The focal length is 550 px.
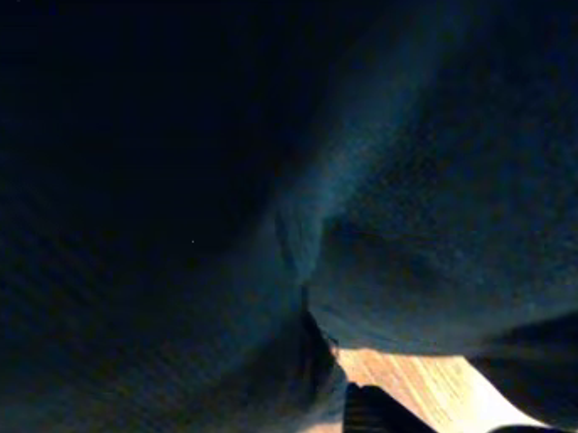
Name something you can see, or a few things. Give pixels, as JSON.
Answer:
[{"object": "black shirt", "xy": [189, 160]}]

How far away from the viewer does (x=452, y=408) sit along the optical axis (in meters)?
0.345

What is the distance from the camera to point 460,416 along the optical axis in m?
0.343

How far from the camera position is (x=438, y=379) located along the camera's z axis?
349 millimetres

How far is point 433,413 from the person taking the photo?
0.344 meters

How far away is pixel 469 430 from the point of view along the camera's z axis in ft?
1.117

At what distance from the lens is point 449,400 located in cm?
34.6
